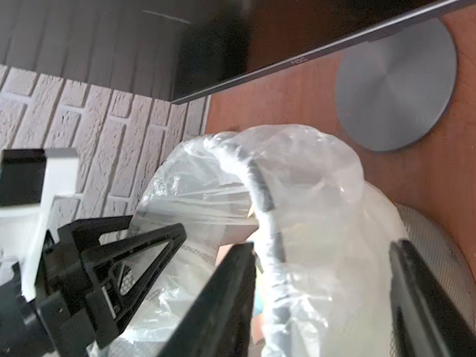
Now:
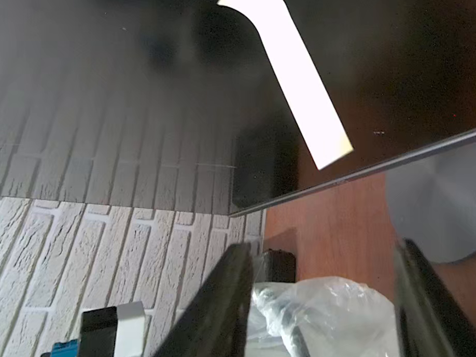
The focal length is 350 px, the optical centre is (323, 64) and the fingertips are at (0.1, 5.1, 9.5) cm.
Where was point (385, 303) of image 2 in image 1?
[345, 147]
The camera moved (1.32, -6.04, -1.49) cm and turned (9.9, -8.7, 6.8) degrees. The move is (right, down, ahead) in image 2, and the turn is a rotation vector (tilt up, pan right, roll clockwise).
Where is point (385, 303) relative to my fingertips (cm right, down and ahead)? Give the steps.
Same point in image 1: (345, 147)
Lens distortion: small, but non-square pixels can throw off triangulation
Depth ≈ 22.8 cm
Right of the camera ≈ 4.1 cm
Down from the camera ≈ 14.6 cm
From the fingertips = (right, down, depth) − fingertips = (4.1, 14.6, 22.8) − (0.1, 5.1, 9.5) = (4.0, 9.5, 13.3) cm
Would the fingertips close on that exact spot? no
